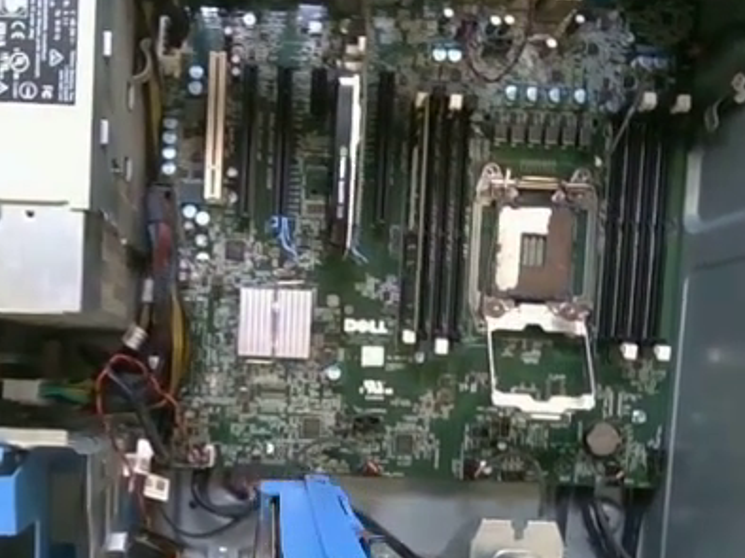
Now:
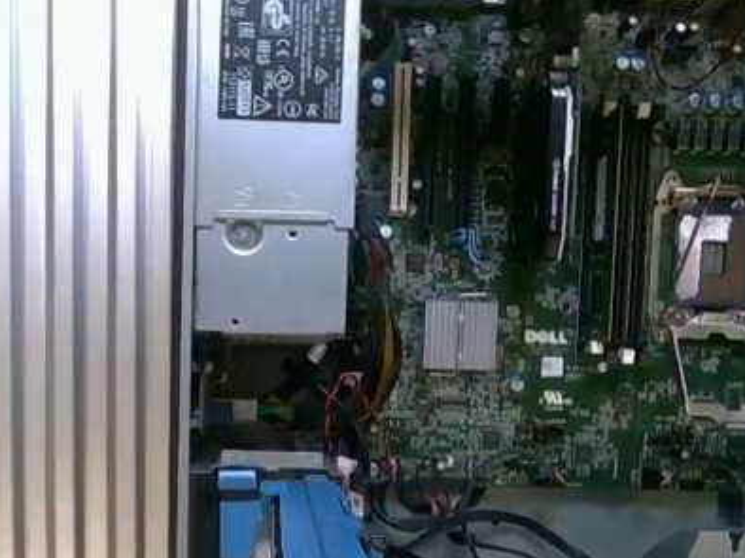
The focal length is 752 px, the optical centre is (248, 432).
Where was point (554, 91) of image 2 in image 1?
[343, 80]
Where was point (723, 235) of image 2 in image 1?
[542, 228]
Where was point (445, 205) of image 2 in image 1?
[264, 193]
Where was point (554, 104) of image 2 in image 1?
[342, 93]
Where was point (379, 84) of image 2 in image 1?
[196, 72]
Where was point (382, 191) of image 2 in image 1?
[200, 179]
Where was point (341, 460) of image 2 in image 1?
[142, 443]
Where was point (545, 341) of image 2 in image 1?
[365, 330]
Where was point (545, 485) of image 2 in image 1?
[364, 474]
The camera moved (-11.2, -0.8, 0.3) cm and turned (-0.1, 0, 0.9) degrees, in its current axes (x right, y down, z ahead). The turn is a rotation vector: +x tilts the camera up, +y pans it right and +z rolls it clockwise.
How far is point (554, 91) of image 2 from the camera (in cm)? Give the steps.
Same point in image 1: (343, 80)
Lens distortion: small
Without the rotation = (343, 80) rotated by (0.1, 0, -0.9) degrees = (338, 77)
Parallax in x = 338 - 554 = -216 px
Pixels from centre = 338 - 248 = 90 px
Depth = (focal length * move right - pixels from centre * move ahead) / parallax = (752 * (-11.2) - 90 * 0.3) / (-216) = (-8422.4 - 27) / (-216) = -8449.4 / (-216) = 39.1 cm
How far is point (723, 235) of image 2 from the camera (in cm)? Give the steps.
Same point in image 1: (542, 228)
Lens distortion: small
Without the rotation = (542, 228) rotated by (0.1, 0, -0.9) degrees = (539, 222)
Parallax in x = 539 - 723 = -184 px
Pixels from centre = 539 - 248 = 291 px
Depth = (focal length * move right - pixels from centre * move ahead) / parallax = (752 * (-11.2) - 291 * 0.3) / (-184) = (-8422.4 - 87.3) / (-184) = -8509.7 / (-184) = 46.2 cm
